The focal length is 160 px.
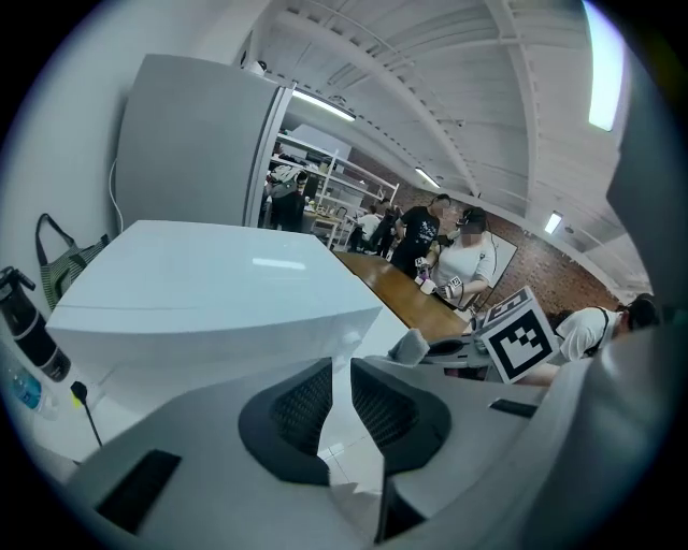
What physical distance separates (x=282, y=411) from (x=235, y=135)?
71.2cm

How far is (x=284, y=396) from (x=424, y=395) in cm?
5.8

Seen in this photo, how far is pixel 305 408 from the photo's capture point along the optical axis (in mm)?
70

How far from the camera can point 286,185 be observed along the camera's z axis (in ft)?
4.38

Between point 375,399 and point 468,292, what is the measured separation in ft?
3.69

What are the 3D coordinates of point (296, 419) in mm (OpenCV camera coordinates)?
(-24, 73, 62)

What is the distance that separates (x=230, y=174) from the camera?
0.45 metres

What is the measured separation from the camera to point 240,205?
1.719 feet

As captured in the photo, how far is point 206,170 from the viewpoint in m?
0.40

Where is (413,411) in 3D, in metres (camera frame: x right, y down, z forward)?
(0.027, 0.055, 0.049)

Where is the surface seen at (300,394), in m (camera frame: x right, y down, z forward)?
(-0.021, 0.060, 0.066)

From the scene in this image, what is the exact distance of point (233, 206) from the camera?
0.51 meters

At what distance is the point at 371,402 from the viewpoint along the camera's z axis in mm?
76

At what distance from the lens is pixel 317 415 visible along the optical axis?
0.08m

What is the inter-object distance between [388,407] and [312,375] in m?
0.04

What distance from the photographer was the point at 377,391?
71 millimetres
